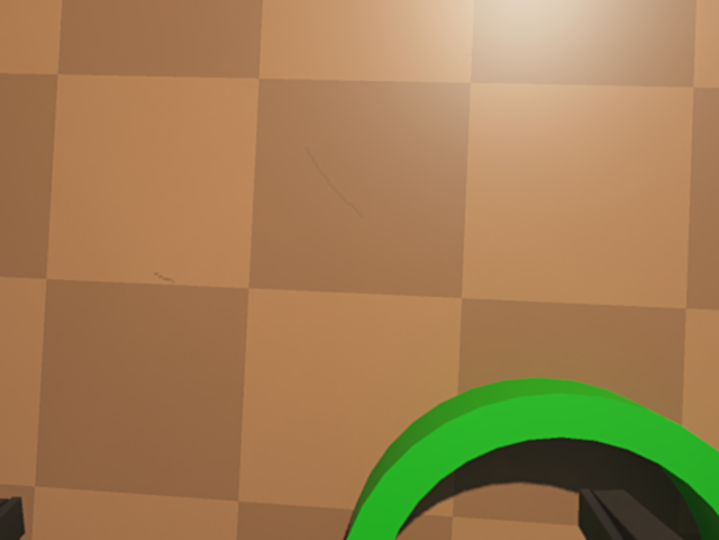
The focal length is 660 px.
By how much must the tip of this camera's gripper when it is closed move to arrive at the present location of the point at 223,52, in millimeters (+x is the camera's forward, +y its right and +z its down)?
(70, -26, -90)

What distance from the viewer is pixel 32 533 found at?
0.548 ft

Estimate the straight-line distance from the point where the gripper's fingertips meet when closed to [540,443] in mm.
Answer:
80

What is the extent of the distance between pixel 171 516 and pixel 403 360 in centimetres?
7.0

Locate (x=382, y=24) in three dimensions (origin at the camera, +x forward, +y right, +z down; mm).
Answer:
(163, 6, -60)

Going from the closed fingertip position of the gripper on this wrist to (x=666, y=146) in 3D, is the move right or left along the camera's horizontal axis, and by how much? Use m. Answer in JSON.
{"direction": "right", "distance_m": 0.081}

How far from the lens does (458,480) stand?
0.159m

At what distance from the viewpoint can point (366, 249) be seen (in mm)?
162

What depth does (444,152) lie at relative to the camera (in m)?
0.161

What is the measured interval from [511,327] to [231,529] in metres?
0.084

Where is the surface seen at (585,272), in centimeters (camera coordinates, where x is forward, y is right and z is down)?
(15.8, 5.4, 0.1)

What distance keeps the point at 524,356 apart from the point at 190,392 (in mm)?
82

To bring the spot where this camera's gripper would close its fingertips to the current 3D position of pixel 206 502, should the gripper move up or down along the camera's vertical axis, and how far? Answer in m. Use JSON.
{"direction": "down", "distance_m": 0.022}

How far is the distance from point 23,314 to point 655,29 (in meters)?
0.171

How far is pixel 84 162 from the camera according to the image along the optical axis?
16.9 cm

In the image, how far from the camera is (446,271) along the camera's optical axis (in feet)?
0.527

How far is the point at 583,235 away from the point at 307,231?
67 millimetres

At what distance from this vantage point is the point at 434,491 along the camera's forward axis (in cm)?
15.9

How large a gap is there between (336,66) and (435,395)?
84 mm

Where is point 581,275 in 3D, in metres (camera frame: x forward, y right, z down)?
(0.158, 0.053, 0.001)

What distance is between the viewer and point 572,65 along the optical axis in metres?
0.160

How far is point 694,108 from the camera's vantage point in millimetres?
157
